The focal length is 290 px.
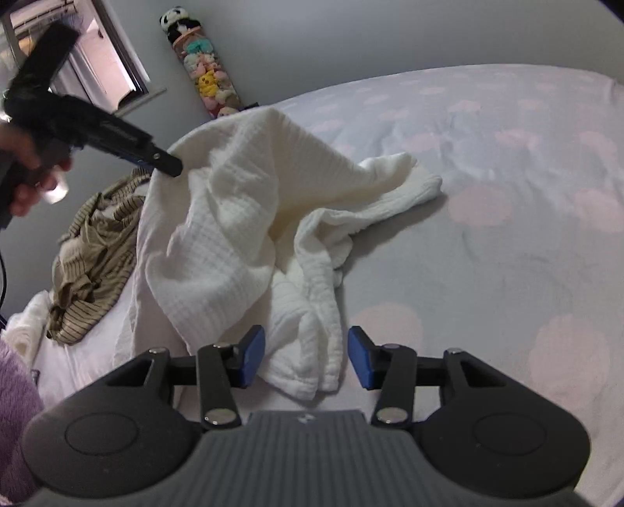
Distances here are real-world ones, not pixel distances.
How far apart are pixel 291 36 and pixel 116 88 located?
2142mm

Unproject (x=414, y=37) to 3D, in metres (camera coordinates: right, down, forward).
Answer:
(0.596, -1.259, 1.202)

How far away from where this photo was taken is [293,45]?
1553mm

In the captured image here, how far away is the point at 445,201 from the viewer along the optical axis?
27.4 centimetres

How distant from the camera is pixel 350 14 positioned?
49.36 inches

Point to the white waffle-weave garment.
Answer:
[242, 218]

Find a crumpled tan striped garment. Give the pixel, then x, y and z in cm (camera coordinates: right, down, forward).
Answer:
[98,254], at (-42.2, -1.6, 47.6)

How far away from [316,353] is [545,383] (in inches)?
6.04

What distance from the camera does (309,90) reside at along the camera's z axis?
1.78 metres

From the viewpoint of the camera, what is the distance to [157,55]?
157.9cm

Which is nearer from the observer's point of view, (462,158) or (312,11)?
(462,158)

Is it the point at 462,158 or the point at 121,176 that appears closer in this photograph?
the point at 462,158

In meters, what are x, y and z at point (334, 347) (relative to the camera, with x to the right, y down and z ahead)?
(0.017, 0.054, 0.180)

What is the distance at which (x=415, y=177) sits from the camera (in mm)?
293

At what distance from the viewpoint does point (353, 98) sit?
74.4 cm

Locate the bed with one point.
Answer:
(507, 254)

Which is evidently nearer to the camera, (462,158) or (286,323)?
(286,323)

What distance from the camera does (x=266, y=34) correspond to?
1.55 metres

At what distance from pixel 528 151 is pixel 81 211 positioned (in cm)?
93.3

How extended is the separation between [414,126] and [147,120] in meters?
1.92
